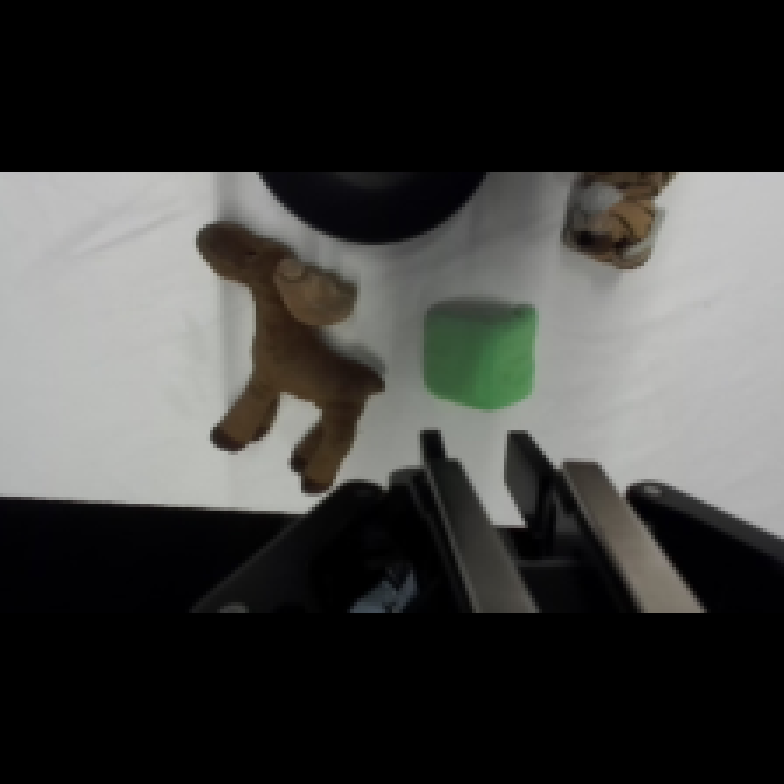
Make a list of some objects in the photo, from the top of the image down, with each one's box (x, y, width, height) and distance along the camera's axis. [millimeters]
black bowl: [259, 172, 227, 73]; 324 mm
brown moose plush toy: [564, 172, 112, 98]; 304 mm
brown moose plush toy: [196, 224, 189, 270]; 308 mm
green cube: [424, 304, 115, 106]; 350 mm

